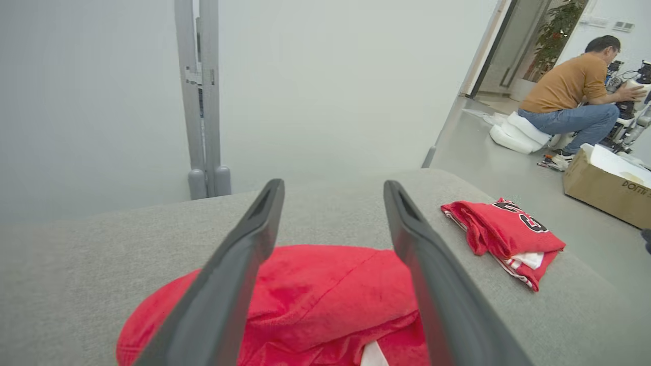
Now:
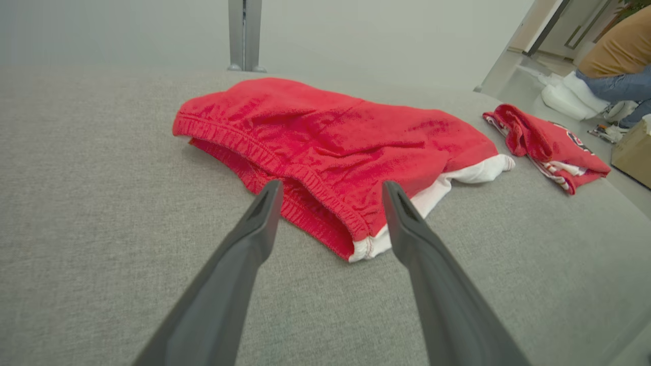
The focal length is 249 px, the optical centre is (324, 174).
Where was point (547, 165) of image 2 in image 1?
[509, 262]
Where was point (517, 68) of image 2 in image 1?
[463, 112]
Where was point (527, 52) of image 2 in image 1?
[469, 94]
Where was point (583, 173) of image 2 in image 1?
[541, 259]
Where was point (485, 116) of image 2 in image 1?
[443, 209]
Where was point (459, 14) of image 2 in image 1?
[404, 94]
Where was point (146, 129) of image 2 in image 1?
[96, 333]
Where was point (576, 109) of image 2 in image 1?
[523, 143]
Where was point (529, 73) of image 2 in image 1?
[474, 114]
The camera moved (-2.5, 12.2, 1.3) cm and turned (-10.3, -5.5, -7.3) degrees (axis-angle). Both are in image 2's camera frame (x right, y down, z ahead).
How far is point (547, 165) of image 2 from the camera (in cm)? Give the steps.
In image 1: (509, 262)
Lens distortion: too large to triangulate
Depth by eye ≈ 36.1 cm
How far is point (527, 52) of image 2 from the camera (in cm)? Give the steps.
In image 1: (469, 94)
Lens distortion: too large to triangulate
Depth by eye ≈ 319.5 cm
